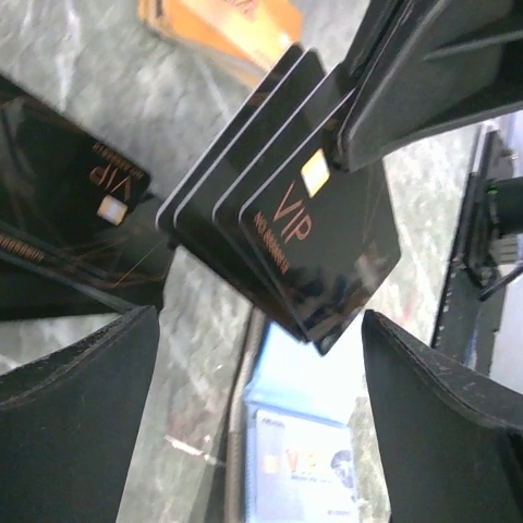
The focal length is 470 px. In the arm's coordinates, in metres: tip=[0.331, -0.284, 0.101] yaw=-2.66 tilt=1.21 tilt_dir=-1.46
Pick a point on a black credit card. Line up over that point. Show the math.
Black credit card: pixel (290, 59)
Where the gripper would land: (258, 319)
Offset right in the image ≈ -0.024 m (measured in the arm's xy plane; from this camera angle, the point appears right of the landing spot)
Offset up in the image ≈ 0.061 m
Image right, in the arm's axes = (cos(yaw), sin(yaw)) = (cos(-2.66), sin(-2.66)) = (-0.886, -0.463)
Image up, in the arm's axes = (-sin(yaw), cos(yaw)) = (0.463, -0.886)
Move = offset right · image right + offset up · image up = -0.024 · (-0.886, -0.463) + 0.061 · (0.463, -0.886) = (0.050, -0.043) m
Goal = tip + move = (0.331, -0.284) + (0.050, -0.043) = (0.381, -0.327) m
Length of the move = √(0.050² + (-0.043)²) = 0.066 m
Lined up before the move (within 0.02 m)? 0.066 ≥ 0.02, so no
